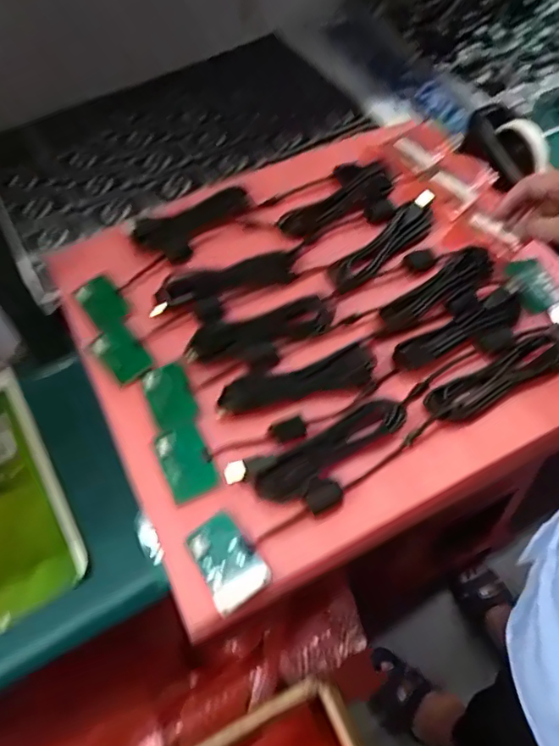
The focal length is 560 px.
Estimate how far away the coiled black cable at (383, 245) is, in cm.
59.9
